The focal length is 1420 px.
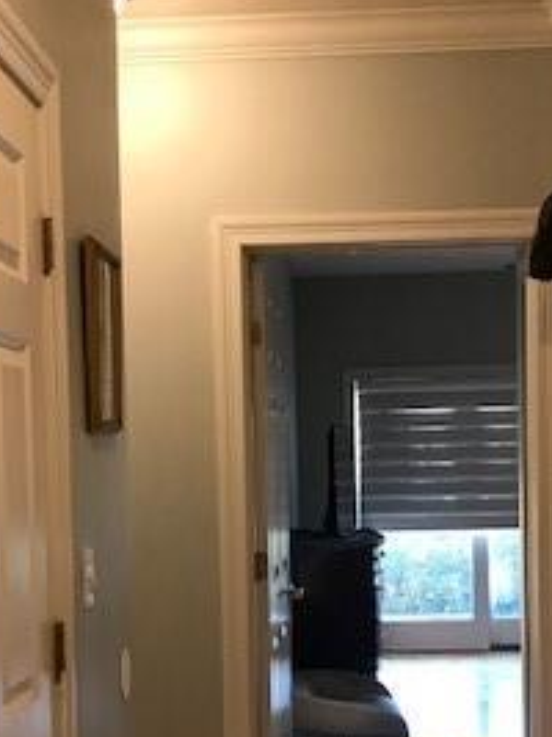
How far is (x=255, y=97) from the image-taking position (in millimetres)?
4148

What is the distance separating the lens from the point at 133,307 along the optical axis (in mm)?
4141

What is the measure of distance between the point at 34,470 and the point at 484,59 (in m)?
2.25

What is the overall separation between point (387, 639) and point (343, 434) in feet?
4.72

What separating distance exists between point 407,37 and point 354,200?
0.47 metres

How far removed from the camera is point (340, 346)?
930 cm

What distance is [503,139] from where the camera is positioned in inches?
162

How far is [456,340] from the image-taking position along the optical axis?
927 cm

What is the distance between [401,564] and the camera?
956cm

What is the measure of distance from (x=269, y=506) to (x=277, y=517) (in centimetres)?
28

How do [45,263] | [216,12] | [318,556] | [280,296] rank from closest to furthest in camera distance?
[45,263], [216,12], [280,296], [318,556]

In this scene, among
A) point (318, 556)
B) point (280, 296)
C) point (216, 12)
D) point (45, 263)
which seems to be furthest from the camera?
point (318, 556)

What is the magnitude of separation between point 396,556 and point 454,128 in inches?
228

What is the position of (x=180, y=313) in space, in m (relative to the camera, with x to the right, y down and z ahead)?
(-0.27, -0.15, 4.13)

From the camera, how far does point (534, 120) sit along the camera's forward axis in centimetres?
410

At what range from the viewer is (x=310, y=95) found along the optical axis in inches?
163

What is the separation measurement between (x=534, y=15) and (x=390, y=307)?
5.28 metres

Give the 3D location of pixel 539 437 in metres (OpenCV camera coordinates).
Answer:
(0.76, 0.20, 4.06)

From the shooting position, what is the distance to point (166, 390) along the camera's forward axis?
4.12m

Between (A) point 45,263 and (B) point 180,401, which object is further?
(B) point 180,401

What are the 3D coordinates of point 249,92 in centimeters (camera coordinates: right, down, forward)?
(-7, -77, 415)

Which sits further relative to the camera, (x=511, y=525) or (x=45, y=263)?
(x=511, y=525)

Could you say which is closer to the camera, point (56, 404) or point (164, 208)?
point (56, 404)
